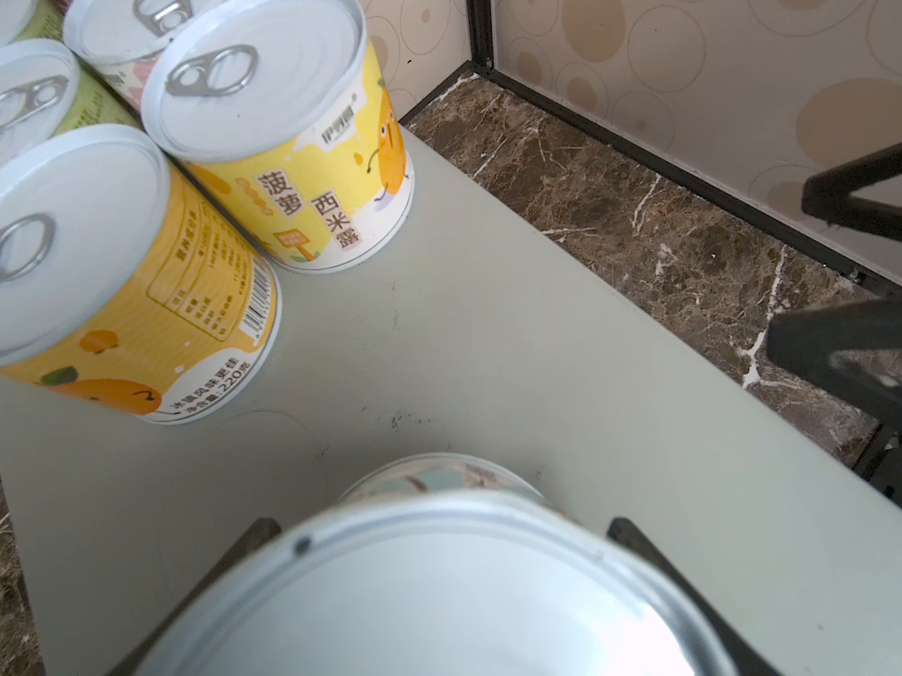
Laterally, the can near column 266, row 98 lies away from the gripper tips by 0.051 m left.
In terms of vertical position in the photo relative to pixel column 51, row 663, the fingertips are further up.
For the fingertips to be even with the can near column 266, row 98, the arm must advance 0.076 m.
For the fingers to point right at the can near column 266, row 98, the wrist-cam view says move up.
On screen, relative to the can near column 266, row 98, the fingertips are lower.
